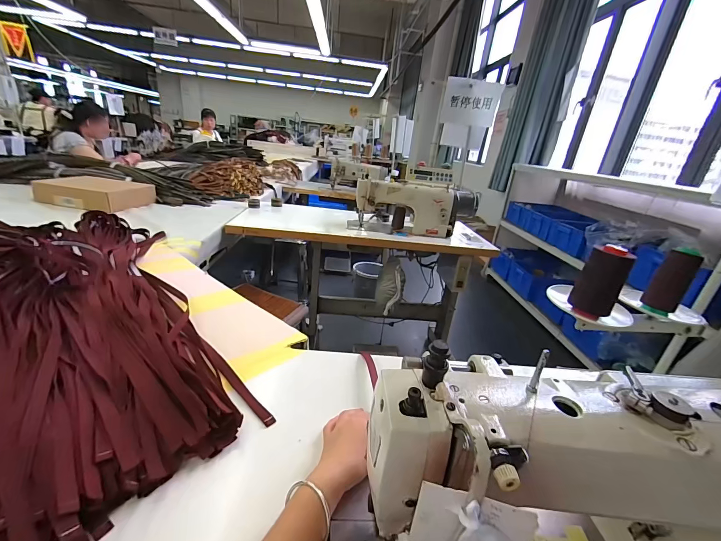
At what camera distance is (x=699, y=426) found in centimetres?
25.3

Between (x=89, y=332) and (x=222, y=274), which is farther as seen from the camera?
(x=222, y=274)

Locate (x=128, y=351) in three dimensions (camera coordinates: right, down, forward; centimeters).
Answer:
(-37.8, 13.1, 51.6)

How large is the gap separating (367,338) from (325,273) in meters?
1.127

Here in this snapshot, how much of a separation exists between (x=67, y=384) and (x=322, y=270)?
2.381m

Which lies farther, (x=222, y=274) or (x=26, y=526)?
(x=222, y=274)

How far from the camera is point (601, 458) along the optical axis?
24.0 cm

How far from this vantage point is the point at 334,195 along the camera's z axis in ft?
7.877

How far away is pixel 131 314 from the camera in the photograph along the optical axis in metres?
0.609

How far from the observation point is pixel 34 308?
57.7 centimetres

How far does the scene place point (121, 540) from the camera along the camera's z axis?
319 mm

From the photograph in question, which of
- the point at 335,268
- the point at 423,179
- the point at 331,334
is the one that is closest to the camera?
the point at 423,179

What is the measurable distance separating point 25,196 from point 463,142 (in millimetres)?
1975

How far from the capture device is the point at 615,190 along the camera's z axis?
6.796 ft

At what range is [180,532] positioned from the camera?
1.097 ft

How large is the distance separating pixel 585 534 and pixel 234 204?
1683 millimetres

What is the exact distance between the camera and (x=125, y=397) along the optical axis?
1.435 ft

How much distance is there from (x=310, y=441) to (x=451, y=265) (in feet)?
4.583

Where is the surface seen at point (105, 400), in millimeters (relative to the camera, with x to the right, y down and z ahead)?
(-341, 174, 424)

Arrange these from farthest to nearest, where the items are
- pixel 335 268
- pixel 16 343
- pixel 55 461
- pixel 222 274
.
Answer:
pixel 335 268
pixel 222 274
pixel 16 343
pixel 55 461

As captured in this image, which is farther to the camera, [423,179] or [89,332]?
[423,179]

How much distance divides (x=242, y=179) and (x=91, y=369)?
164.6cm

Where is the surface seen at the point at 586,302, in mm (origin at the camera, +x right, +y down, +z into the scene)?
(368, 52, 516)
